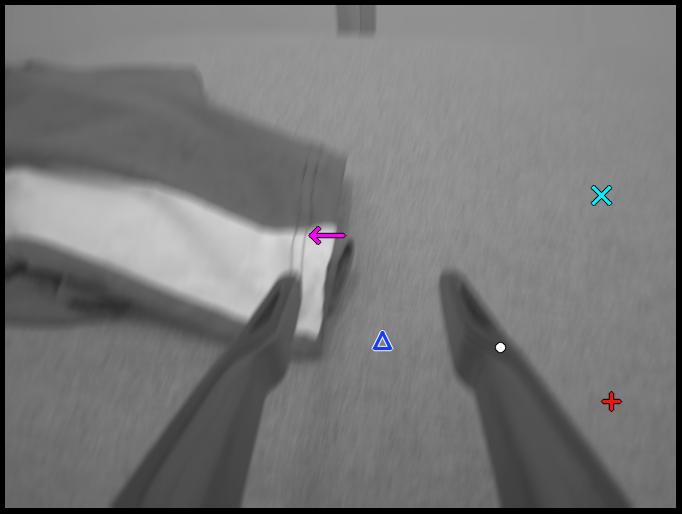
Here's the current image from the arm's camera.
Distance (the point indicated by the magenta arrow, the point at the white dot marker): 8 cm
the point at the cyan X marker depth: 17 cm
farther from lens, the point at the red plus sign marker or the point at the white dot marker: the point at the red plus sign marker
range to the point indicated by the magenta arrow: 14 cm
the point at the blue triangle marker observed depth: 14 cm
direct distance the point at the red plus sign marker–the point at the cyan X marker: 11 cm
